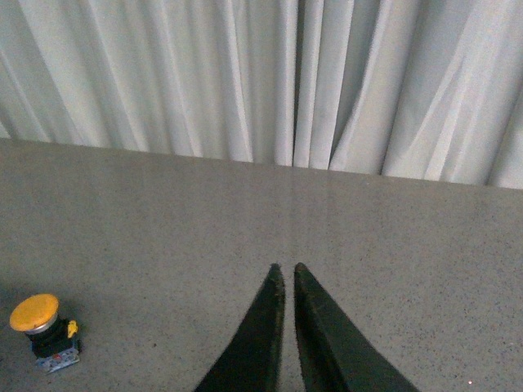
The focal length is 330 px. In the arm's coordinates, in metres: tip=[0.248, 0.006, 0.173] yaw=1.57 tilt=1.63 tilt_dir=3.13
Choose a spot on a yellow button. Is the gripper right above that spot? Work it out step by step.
Yellow button: pixel (38, 308)
Where the gripper would land: below the picture
Offset right in the picture ≈ -0.214 m
Offset up in the picture ≈ 0.137 m
Picture right, in the arm's axes = (cos(yaw), sin(yaw)) = (cos(1.57), sin(1.57)) = (0.001, 1.000)
Picture up, in the arm's axes = (-sin(yaw), cos(yaw)) = (-1.000, 0.001)
Move = offset right × picture right + offset up × picture up = -0.214 × (0.001, 1.000) + 0.137 × (-1.000, 0.001) = (-0.137, -0.214) m
New position = tip + move = (0.248, 0.006) + (-0.137, -0.214) = (0.111, -0.208) m
Length of the move = √((-0.137)² + (-0.214)²) = 0.254 m
Lined up (within 0.02 m)? 0.254 ≥ 0.02, so no
